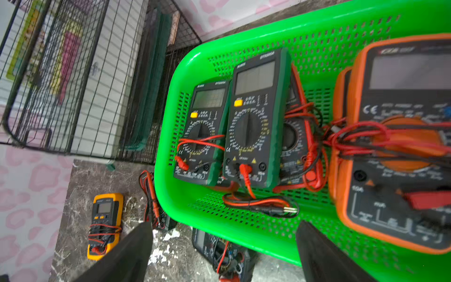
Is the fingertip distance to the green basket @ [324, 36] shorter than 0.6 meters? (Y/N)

Y

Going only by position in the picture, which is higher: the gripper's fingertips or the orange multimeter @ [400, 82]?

the orange multimeter @ [400, 82]

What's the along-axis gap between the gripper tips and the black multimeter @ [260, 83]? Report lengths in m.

~0.159 meters

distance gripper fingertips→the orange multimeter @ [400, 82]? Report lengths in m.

~0.195 meters

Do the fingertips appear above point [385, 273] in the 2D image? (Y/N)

Y

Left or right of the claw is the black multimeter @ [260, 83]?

right

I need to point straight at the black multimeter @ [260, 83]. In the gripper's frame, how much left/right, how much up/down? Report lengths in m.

0.048 meters to the right; 0.058 meters up

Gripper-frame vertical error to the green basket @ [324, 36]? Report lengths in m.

0.109 meters up

